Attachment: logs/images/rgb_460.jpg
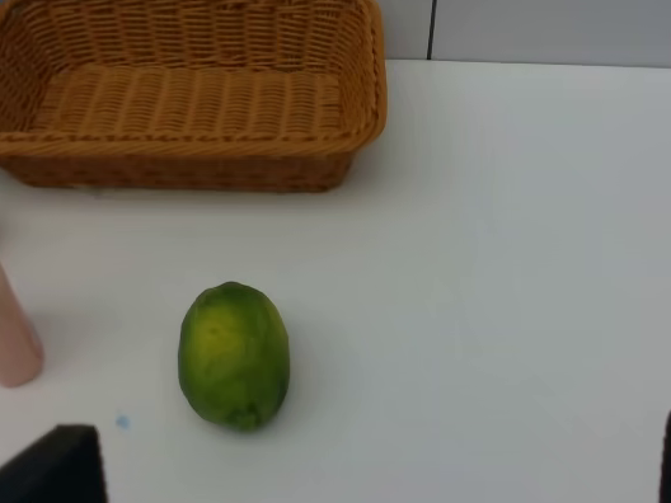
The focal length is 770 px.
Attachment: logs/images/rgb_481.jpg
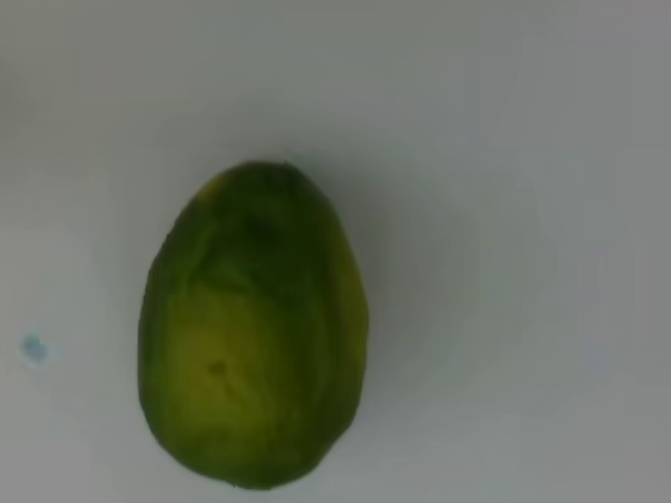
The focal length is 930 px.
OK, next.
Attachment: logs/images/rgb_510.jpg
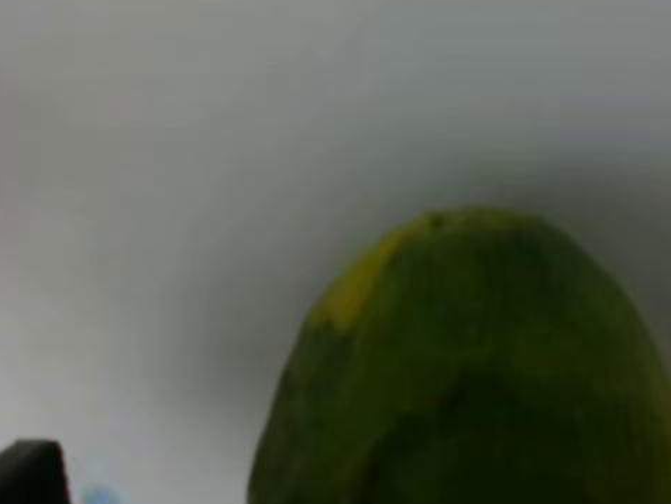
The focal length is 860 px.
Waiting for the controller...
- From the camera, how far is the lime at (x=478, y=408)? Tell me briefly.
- Roughly 4.0 inches from the viewpoint.
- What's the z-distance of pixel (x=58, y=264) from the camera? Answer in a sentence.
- Its depth is about 6.2 inches.
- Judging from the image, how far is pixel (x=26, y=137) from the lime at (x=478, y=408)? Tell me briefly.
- roughly 3.7 inches
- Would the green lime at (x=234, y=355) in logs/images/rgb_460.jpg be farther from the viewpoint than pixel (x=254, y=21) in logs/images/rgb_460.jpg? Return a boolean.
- false
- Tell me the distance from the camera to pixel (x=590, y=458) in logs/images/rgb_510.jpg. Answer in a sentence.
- The camera is 3.9 inches from pixel (x=590, y=458) in logs/images/rgb_510.jpg.
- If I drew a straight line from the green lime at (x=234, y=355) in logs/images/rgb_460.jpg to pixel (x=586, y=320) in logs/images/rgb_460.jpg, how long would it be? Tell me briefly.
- Best guess: 8.8 inches.
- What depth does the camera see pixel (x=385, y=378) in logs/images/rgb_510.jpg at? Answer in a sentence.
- The camera is 4.2 inches from pixel (x=385, y=378) in logs/images/rgb_510.jpg.
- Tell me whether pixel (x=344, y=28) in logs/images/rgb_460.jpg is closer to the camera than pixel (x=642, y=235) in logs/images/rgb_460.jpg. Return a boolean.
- false
